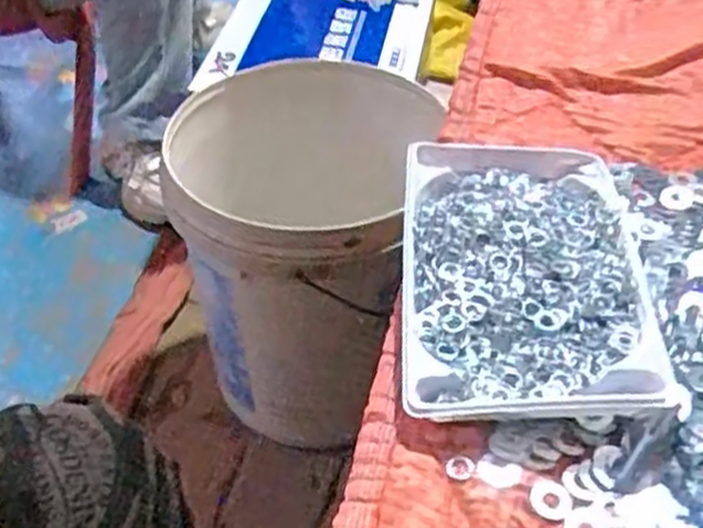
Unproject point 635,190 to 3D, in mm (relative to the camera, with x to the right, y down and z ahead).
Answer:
(209, -54, 615)

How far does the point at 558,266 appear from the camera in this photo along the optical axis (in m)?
0.535

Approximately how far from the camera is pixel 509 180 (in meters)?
0.599

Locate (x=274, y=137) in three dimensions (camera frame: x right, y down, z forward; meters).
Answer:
(-0.088, -0.144, 0.938)

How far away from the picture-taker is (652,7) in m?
0.758

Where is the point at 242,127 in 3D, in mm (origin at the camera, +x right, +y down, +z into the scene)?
(-125, -156, 941)

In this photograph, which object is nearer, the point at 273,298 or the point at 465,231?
the point at 465,231

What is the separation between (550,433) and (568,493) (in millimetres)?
38

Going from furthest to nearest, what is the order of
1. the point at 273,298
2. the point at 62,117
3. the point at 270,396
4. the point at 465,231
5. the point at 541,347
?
the point at 62,117 → the point at 270,396 → the point at 273,298 → the point at 465,231 → the point at 541,347

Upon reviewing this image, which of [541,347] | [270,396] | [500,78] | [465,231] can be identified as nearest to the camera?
[541,347]

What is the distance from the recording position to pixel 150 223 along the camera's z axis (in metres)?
1.182

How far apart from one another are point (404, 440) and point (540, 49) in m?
0.391

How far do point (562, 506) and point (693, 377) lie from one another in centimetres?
11.0

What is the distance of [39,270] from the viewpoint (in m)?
1.173

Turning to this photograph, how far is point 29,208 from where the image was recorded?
1.211 meters

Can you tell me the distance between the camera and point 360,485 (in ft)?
1.512

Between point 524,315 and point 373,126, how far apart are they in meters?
0.427

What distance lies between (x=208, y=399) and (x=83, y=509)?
643 millimetres

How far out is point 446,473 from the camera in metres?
0.463

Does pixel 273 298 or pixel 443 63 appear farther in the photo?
pixel 443 63

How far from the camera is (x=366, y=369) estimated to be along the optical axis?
0.817m

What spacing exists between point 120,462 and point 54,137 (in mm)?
975

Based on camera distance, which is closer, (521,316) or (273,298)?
(521,316)
